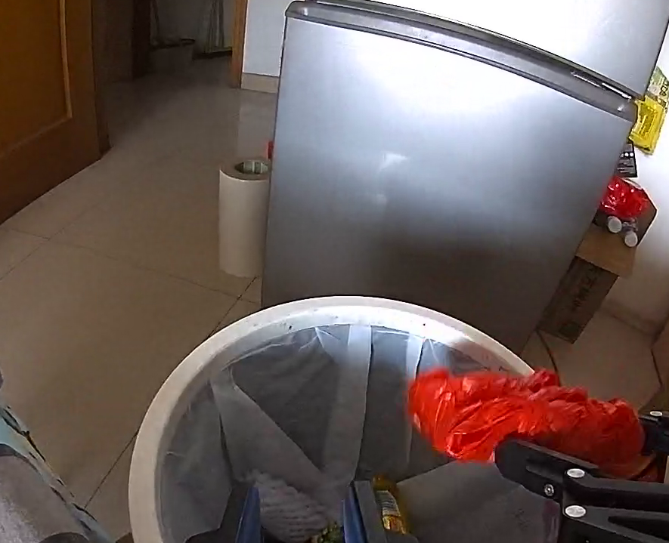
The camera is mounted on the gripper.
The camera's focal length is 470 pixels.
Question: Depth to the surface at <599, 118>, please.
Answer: Estimated at 493 millimeters.

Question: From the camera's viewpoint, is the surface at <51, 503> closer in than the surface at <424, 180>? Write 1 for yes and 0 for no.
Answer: 1

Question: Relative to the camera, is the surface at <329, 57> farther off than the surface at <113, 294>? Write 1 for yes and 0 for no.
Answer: 0

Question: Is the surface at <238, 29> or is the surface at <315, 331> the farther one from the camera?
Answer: The more distant is the surface at <238, 29>.

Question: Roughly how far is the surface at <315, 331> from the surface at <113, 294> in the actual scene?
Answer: It comes to 796 millimeters.

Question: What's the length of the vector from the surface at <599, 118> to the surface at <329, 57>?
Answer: Close to 349 millimeters.

